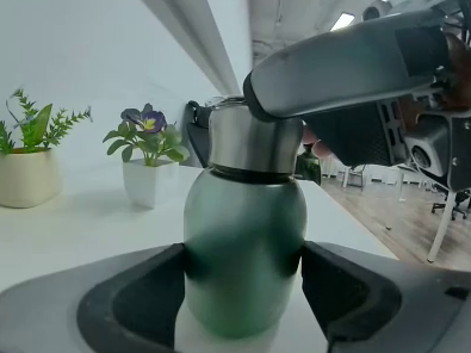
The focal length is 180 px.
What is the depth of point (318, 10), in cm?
262.0
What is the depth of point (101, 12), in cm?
33.5
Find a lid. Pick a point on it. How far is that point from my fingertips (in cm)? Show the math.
Where the fingertips would meet: at (253, 239), depth ≈ 11.0 cm
Lid: at (246, 142), depth ≈ 7.5 cm
Forward = object depth - fingertip depth = 7.5 - 11.0 = -3.5 cm
Right of the fingertips ≈ -0.6 cm
Down from the fingertips ≈ -5.9 cm
Total distance = √(forward² + right² + down²) = √((-3.5)² + (-0.6)² + (-5.9)²) = 6.9 cm
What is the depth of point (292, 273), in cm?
8.2
